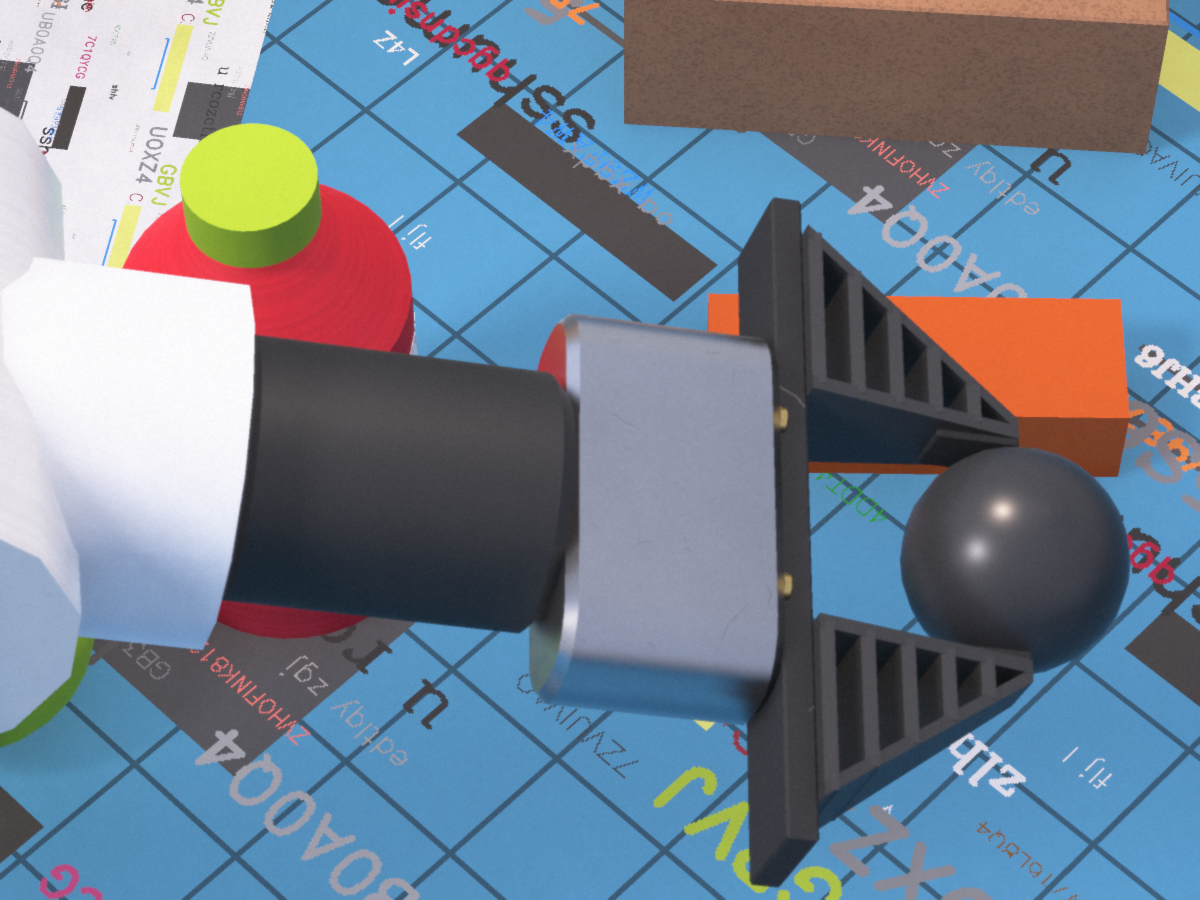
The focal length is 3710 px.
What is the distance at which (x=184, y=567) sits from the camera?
2.072 ft

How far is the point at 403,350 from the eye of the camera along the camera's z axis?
83.9 centimetres

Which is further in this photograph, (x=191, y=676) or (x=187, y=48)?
(x=187, y=48)

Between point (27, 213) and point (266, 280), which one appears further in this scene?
point (266, 280)

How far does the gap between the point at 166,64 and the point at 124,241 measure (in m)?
0.061

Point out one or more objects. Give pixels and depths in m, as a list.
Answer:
- ball [1016,555]: 0.672 m

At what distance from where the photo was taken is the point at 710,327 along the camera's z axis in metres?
0.919

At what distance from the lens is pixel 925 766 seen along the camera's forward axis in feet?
2.878

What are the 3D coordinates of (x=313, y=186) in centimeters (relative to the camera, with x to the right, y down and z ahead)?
(-6.2, -5.7, 80.3)

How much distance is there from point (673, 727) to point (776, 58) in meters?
0.187

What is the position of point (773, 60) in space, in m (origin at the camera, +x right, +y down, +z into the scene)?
(0.045, -0.101, 0.962)

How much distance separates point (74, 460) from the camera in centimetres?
62.1

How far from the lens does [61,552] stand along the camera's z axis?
618 millimetres

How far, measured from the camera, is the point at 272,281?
81.1cm

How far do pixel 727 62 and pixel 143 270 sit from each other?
200 mm

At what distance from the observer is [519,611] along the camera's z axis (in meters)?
0.658

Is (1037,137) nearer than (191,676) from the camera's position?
No

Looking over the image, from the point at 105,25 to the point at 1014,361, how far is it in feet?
0.894
